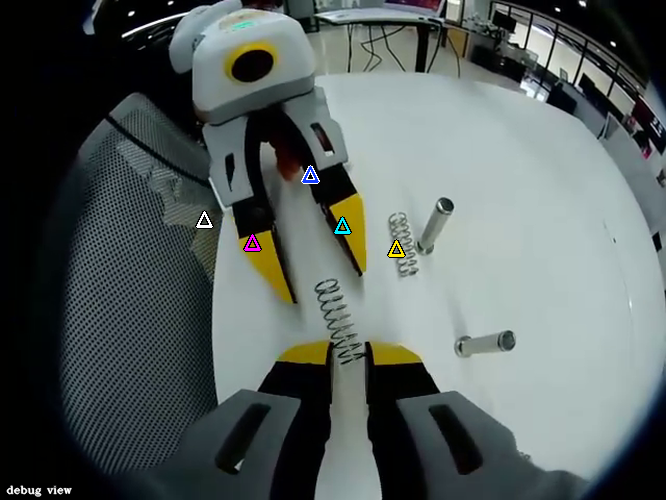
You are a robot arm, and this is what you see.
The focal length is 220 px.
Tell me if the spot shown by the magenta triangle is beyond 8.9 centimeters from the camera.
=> Yes
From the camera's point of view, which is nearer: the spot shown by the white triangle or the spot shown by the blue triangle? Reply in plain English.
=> That's the spot shown by the blue triangle.
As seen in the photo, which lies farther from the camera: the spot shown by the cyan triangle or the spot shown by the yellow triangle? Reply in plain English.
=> The spot shown by the yellow triangle is more distant.
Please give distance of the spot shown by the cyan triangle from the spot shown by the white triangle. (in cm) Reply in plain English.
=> My estimate is 16.6 centimeters.
